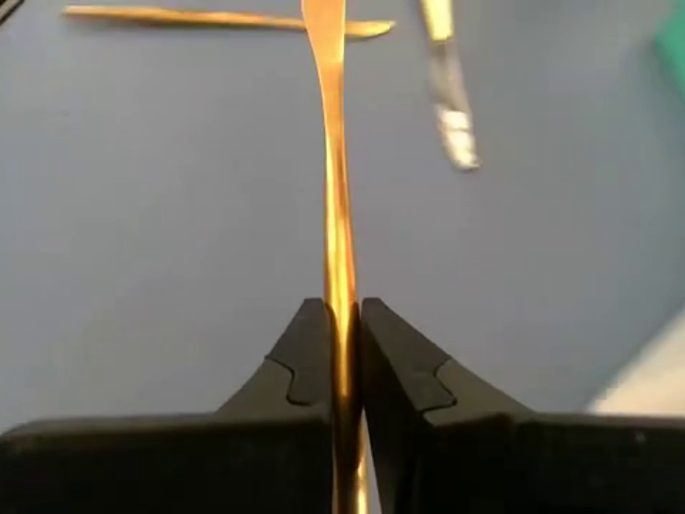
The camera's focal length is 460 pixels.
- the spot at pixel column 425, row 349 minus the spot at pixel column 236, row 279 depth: -0.133 m
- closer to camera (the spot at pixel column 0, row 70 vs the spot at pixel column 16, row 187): the spot at pixel column 16, row 187
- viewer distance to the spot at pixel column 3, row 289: 0.195 m
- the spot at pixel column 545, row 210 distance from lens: 0.263 m
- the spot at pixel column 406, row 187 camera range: 0.257 m
